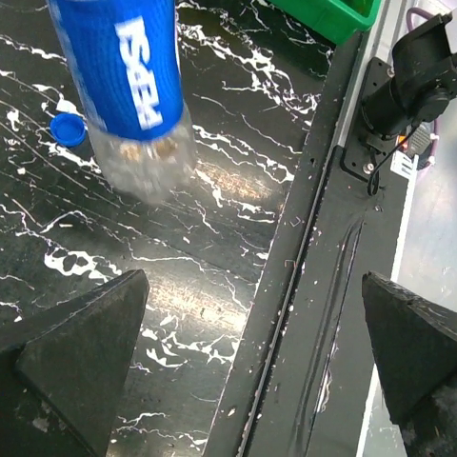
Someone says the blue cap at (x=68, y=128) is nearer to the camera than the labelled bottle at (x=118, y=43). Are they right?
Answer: no
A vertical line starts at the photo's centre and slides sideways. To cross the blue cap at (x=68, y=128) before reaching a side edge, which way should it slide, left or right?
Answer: left
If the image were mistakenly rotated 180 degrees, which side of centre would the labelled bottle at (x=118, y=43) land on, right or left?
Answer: right
